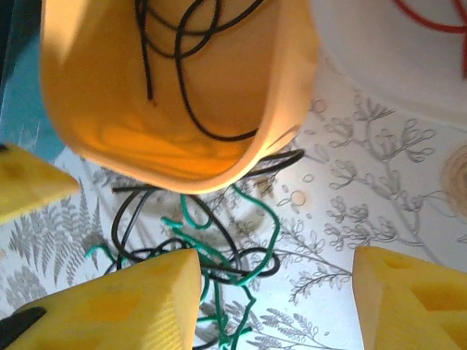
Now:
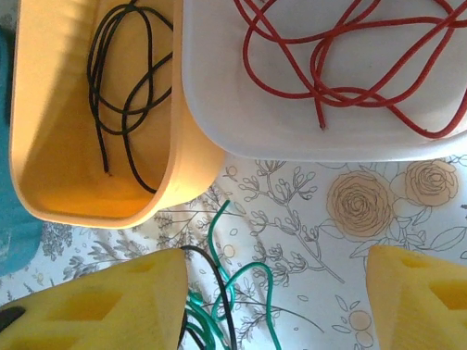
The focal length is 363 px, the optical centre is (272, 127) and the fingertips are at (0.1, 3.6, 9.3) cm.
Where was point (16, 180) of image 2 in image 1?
[46, 91]
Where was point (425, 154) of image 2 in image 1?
out of view
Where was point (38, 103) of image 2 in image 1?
[75, 6]
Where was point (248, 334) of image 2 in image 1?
[305, 290]
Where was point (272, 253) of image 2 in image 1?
[354, 213]
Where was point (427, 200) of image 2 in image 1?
out of view
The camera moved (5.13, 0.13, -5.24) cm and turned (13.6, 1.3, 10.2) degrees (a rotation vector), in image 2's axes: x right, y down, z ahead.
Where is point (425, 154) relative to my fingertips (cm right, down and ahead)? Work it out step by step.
Same point in image 1: out of view, so can't triangulate
Estimated depth ~ 13.7 cm
Right of the camera = (x - centre x) * depth / focal length = (425 - 272) * 13.7 / 363 = 5.8 cm
Down from the camera = (y - centre y) * depth / focal length = (154 - 127) * 13.7 / 363 = 1.0 cm
From the fingertips = (right, down, depth) - fingertips = (5.8, 1.0, 13.7) - (0.1, 3.6, 9.3) = (5.7, -2.6, 4.4) cm
Would the fingertips close on that exact spot? no
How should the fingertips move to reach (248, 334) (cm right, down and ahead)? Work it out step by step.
Same point in image 1: (305, 290)
Lens distortion: small
Corrected for the turn = (305, 290) rotated by (-13.6, -1.3, -10.2) degrees = (342, 398)
Shift in x = 342 - 248 = 94 px
Pixels from centre = 342 - 272 = 70 px
Depth = (focal length * move right - pixels from centre * move ahead) / shift = (363 * 5.13 - 70 * (-5.24)) / 94 = (1862.19 - (-366.8)) / 94 = 2228.99 / 94 = 23.7 cm
Right of the camera ~ -1.6 cm
Down from the camera ~ 13.7 cm
From the fingertips = (right, down, depth) - fingertips = (-1.6, 13.7, 23.7) - (0.1, 3.6, 9.3) = (-1.7, 10.1, 14.4) cm
Would the fingertips close on that exact spot? no
